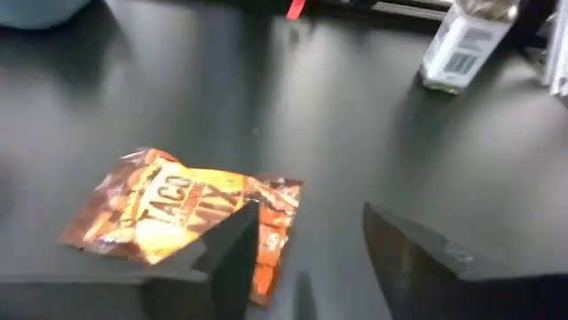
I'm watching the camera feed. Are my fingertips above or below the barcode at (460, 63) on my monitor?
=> Below
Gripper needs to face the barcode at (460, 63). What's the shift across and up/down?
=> Right 156 mm and up 51 mm
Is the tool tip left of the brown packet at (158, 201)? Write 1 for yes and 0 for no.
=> 0
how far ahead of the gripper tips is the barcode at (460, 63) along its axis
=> ~194 mm
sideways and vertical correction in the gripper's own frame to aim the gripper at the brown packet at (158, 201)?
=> Left 85 mm and down 23 mm
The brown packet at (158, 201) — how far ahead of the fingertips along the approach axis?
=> ~52 mm
